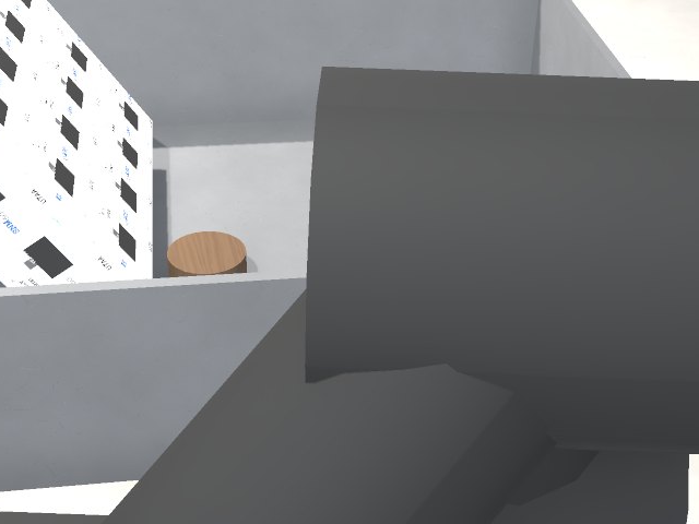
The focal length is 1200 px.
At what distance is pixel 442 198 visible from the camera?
0.301 meters

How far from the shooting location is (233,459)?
312 mm

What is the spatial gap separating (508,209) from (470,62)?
0.670 m

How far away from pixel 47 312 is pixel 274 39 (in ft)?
1.372

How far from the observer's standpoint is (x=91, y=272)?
26.92 inches

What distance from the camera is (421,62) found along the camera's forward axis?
3.106 feet

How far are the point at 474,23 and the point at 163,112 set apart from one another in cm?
25.2

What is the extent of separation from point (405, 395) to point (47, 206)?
399 millimetres

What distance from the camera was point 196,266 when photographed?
0.745 metres

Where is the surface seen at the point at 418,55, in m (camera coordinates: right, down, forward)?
(0.054, -0.163, 0.943)

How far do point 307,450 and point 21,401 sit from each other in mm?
316

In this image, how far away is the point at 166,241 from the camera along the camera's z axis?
80.7 centimetres

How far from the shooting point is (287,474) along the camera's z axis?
305 mm

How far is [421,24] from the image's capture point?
929mm

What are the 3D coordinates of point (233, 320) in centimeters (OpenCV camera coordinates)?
(-5.5, 2.8, 57.5)

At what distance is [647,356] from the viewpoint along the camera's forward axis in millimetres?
304

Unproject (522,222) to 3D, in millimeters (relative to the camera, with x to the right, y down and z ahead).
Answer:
(43, -10, 300)
